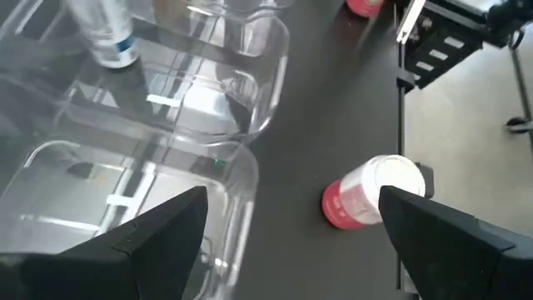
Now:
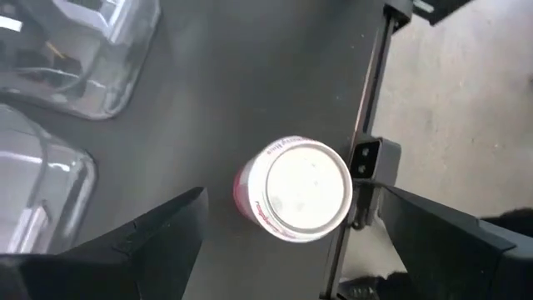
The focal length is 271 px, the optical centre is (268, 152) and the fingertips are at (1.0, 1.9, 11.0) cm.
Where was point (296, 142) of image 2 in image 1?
[385, 157]
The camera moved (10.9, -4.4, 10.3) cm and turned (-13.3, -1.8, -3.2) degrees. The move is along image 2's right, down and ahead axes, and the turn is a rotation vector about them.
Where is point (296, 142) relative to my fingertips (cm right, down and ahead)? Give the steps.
In image 1: (385, 157)
Lens distortion: small
With the camera's turn undone = (385, 157) rotated by (13.3, 1.8, 3.2) degrees = (399, 100)
Parallax in x = 399 - 296 = 103 px
Pixels from centre = 399 - 268 = 131 px
Depth = (focal length * move right - pixels from centre * move ahead) / parallax = (271 * 10.9 - 131 * 10.3) / 103 = (2953.9 - 1349.3) / 103 = 1604.6 / 103 = 15.6 cm
Right of the camera = (x - centre x) * depth / focal length = (296 - 268) * 15.6 / 271 = 1.6 cm
Down from the camera = (y - centre y) * depth / focal length = (142 - 152) * 15.6 / 271 = -0.6 cm
From the fingertips = (right, down, depth) - fingertips = (1.6, -0.6, 15.6) - (1.0, 1.9, 11.0) = (0.6, -2.5, 4.6) cm
Between the fingers? no
